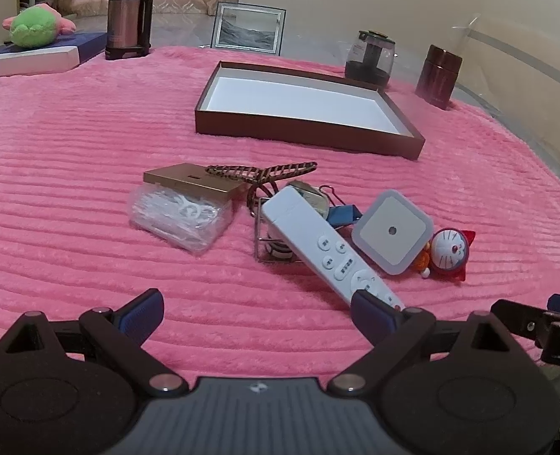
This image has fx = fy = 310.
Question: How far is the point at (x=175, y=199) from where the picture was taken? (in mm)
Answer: 259

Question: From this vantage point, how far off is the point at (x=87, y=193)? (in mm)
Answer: 280

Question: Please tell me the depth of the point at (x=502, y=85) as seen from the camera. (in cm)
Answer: 109.7

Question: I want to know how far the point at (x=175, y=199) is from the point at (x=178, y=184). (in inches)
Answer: 0.6

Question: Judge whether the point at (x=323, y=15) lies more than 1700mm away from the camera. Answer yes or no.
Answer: No

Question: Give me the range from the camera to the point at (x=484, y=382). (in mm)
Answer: 54

